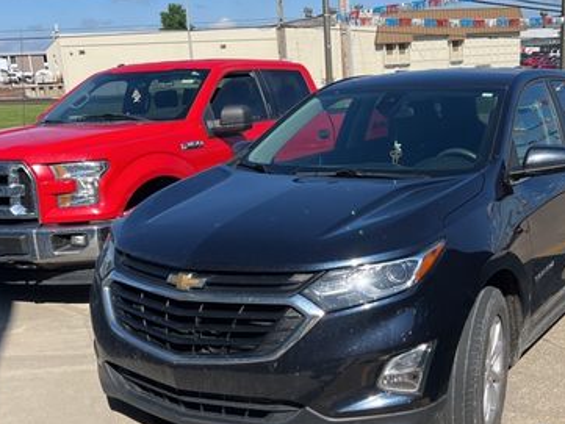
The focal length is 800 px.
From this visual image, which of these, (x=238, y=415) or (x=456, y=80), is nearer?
(x=238, y=415)

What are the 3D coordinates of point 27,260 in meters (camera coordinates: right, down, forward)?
(-1.82, 0.35, 5.93)

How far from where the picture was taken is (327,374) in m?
3.09

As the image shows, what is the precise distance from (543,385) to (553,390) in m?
0.08

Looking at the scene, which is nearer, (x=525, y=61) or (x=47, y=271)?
(x=47, y=271)

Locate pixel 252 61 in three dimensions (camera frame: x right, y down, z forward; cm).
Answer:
(-27, -141, 764)

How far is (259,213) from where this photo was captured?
12.0 ft

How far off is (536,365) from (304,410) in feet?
7.10

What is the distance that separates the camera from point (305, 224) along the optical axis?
345cm

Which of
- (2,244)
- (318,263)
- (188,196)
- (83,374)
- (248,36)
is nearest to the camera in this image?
(318,263)

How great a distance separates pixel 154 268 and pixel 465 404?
57.7 inches

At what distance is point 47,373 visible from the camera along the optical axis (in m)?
5.08

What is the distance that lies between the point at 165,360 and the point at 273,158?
5.68 ft

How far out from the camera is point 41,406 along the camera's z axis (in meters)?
4.58

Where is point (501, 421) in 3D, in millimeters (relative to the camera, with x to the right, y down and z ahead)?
(1109, 1065, 3944)

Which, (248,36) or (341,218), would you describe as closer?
(341,218)

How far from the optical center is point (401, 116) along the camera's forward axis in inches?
182

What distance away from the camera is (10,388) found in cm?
485

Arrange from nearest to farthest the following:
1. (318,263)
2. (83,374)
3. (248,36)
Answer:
(318,263) < (83,374) < (248,36)

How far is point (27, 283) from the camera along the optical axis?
21.4ft

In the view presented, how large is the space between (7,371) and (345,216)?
273 centimetres

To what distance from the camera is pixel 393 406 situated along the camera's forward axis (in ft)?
10.3

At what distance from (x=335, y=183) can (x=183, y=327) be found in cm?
115
